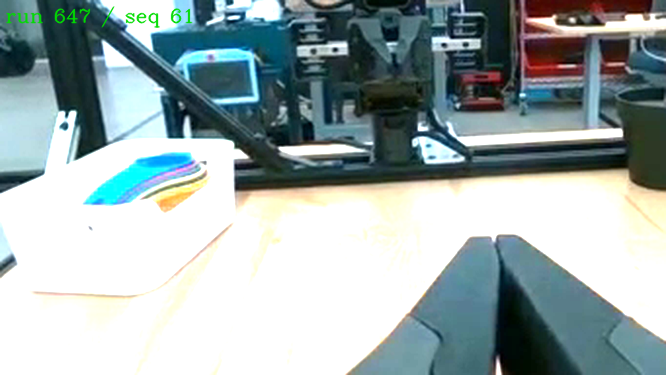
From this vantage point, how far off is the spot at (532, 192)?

0.676m

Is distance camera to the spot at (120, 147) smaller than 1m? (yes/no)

yes

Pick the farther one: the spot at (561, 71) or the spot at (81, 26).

the spot at (561, 71)

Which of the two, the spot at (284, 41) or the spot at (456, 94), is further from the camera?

the spot at (456, 94)

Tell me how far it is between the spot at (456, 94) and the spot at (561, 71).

0.763m

